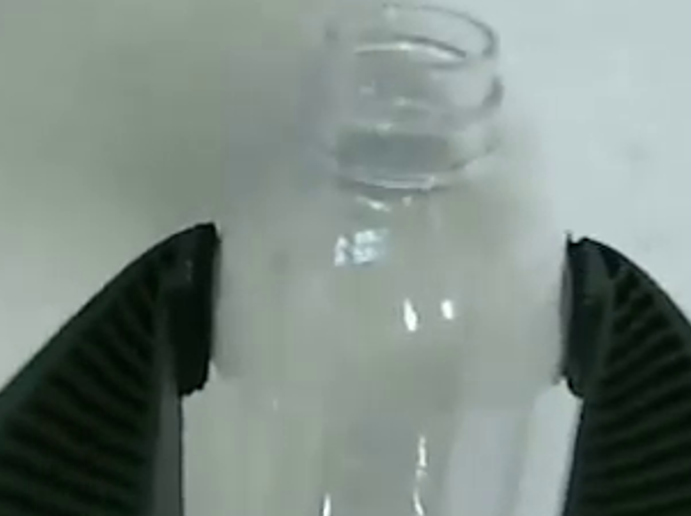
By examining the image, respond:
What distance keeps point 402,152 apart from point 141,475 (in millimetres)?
55

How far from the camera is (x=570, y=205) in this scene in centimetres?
13.6

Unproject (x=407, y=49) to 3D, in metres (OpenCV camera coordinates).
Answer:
(0.008, -0.026, 0.127)

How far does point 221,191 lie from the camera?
14.0 centimetres

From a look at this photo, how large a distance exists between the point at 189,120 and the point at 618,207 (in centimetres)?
5.8

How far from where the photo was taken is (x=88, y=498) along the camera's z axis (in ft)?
0.307

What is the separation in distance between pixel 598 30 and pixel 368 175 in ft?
0.114

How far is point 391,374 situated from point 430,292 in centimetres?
1.4

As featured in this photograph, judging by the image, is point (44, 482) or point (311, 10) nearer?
point (44, 482)

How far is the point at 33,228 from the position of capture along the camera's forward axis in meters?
0.146

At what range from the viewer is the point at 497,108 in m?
0.130

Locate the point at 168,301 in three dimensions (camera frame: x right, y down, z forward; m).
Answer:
(-0.020, 0.005, 0.120)

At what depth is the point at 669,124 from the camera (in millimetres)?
129

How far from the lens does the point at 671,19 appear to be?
0.122m

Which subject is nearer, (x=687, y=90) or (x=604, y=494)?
(x=604, y=494)

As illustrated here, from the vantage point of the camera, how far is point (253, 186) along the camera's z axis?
13.9 cm

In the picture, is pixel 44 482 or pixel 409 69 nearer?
pixel 44 482

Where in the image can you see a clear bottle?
[414,104]
